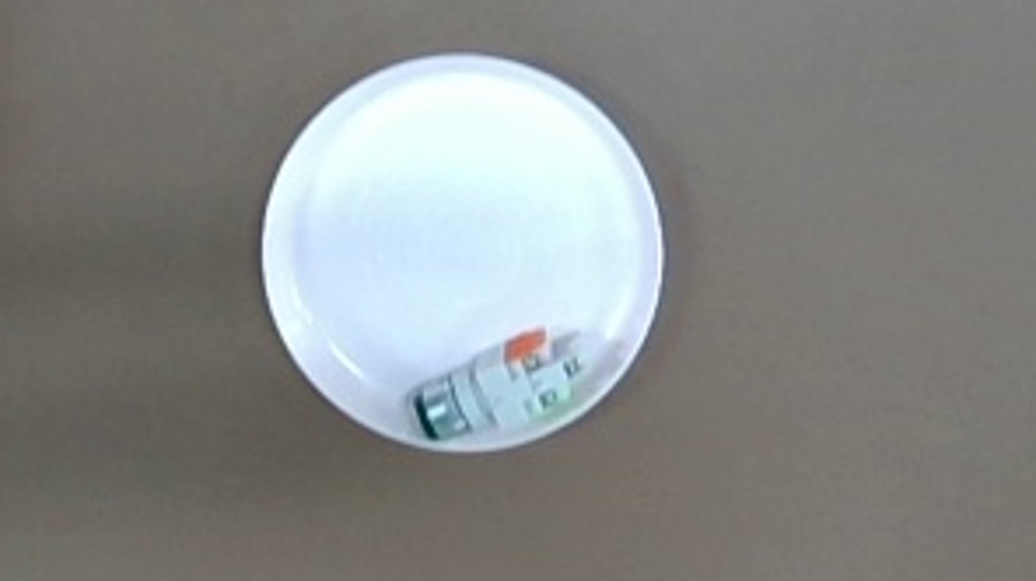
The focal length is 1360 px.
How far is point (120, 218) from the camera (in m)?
0.644
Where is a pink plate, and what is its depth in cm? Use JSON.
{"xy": [463, 246], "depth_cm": 63.1}
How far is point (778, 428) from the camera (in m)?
0.646
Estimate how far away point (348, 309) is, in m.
0.635
